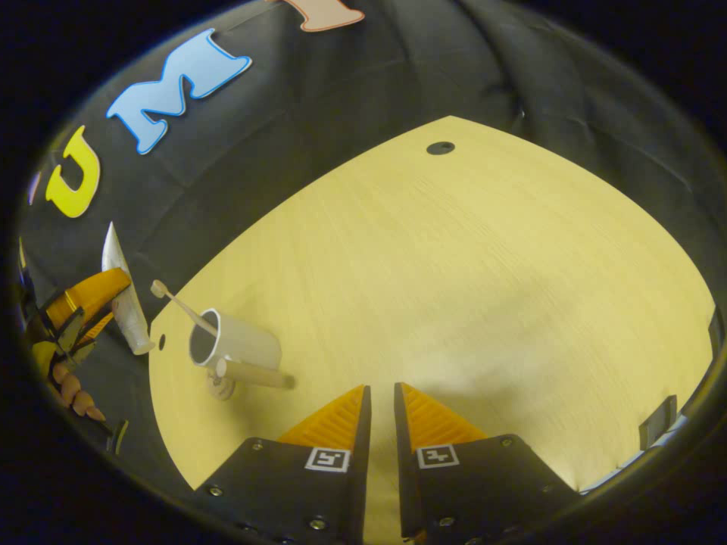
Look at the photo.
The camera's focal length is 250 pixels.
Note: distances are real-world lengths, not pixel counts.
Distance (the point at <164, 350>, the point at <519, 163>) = 86.8 centimeters
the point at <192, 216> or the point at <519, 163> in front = the point at <519, 163>
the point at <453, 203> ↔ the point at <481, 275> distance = 13.2 centimeters
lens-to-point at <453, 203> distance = 30.9 centimeters
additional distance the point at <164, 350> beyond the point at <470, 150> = 7.6 centimeters
